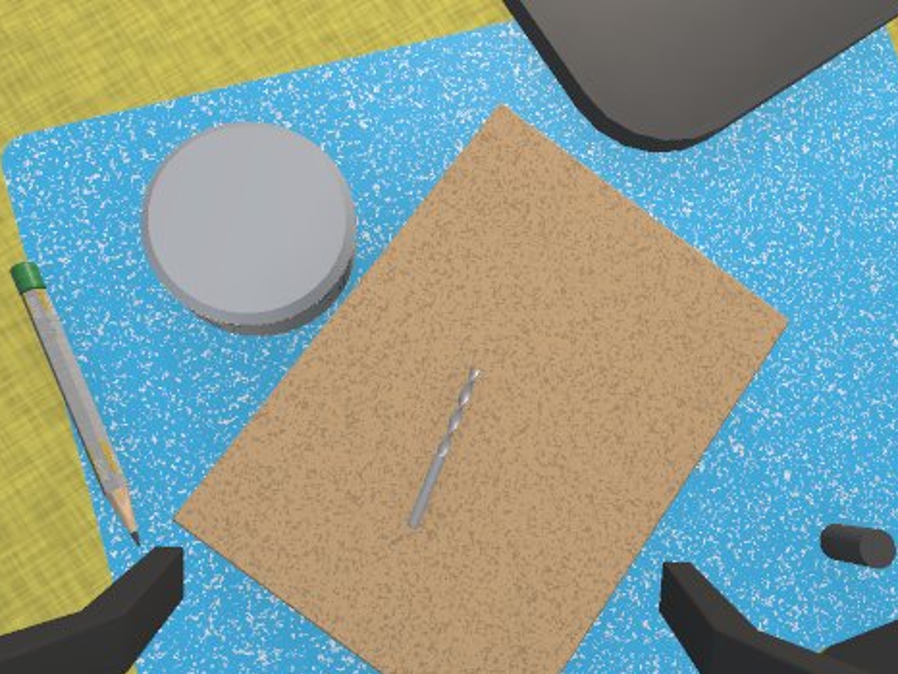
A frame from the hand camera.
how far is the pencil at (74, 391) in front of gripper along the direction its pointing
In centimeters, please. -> Estimated 13.9 cm.
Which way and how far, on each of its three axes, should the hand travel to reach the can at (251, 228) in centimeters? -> 7.0 cm to the left, 8.4 cm up and 13.9 cm forward in the gripper frame.
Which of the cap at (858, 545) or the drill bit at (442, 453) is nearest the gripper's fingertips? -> The drill bit is the closer one.
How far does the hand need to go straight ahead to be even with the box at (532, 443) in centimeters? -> Estimated 10.8 cm.
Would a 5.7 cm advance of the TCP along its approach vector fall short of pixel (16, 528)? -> yep
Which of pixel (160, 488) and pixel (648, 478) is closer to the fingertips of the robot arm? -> Closest is pixel (648, 478).
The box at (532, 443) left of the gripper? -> nope
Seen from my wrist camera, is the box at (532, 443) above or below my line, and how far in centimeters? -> Move 0.3 cm up.
